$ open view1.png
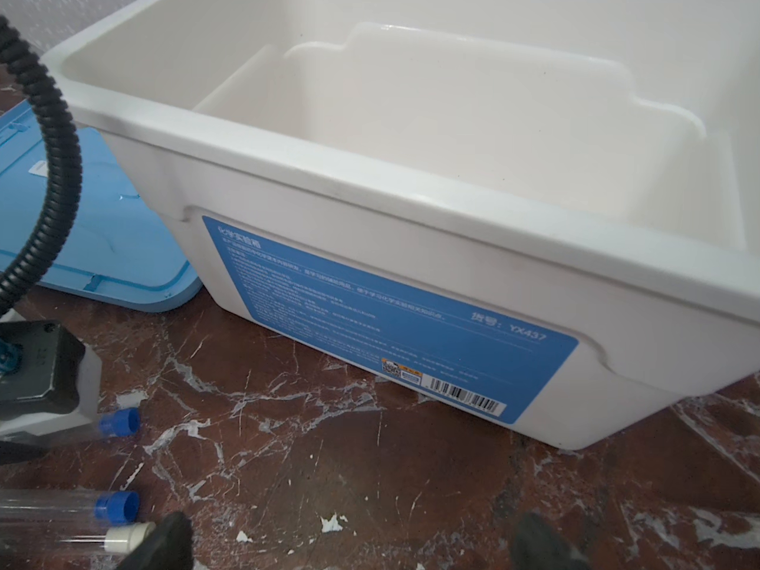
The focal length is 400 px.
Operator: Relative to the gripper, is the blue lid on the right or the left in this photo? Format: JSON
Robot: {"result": "left"}
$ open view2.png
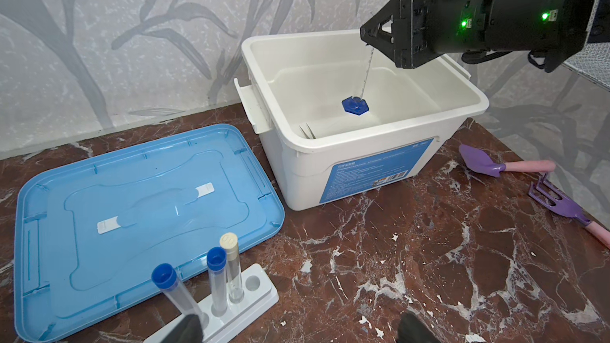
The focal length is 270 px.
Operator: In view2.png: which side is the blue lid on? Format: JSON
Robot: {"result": "left"}
